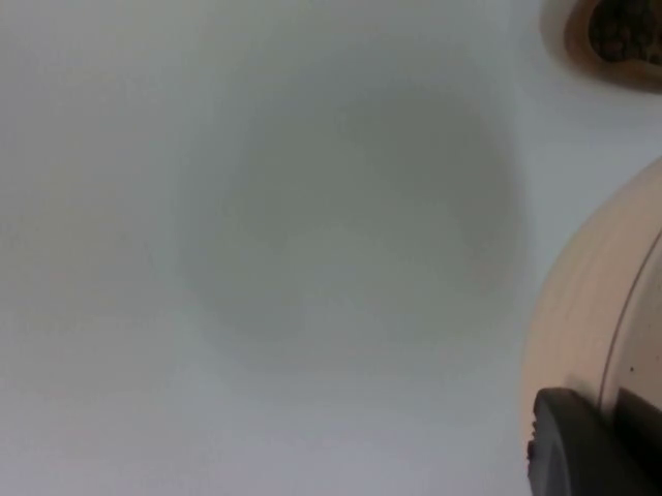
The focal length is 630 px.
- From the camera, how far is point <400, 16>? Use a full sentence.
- The estimated depth of point <400, 16> from the camera is 255 millimetres.
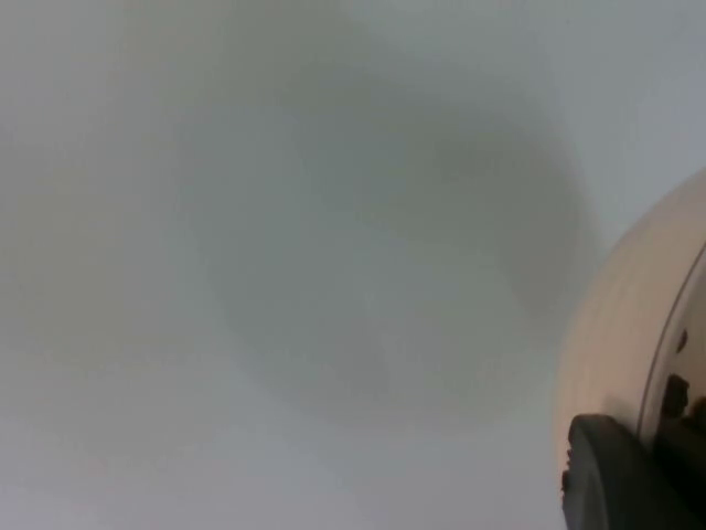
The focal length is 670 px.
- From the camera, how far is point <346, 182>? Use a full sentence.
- The estimated depth of point <346, 182> from the camera is 243 millimetres.
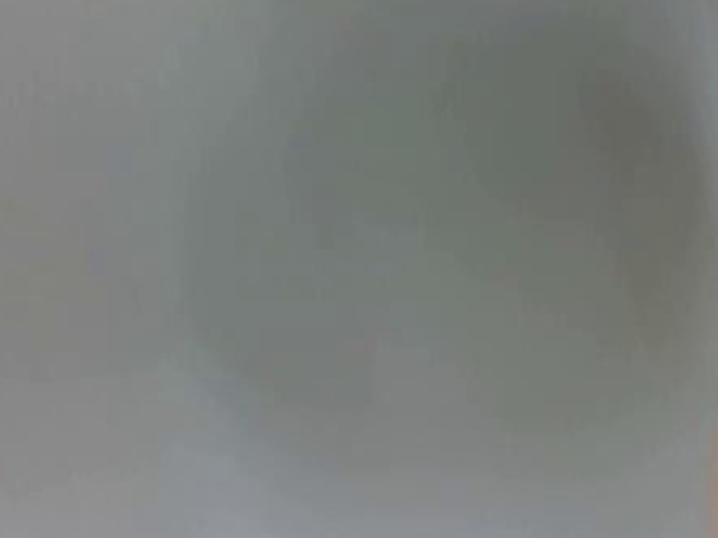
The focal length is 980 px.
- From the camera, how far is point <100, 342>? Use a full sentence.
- The estimated depth of point <100, 342> from the camera is 227 millimetres.
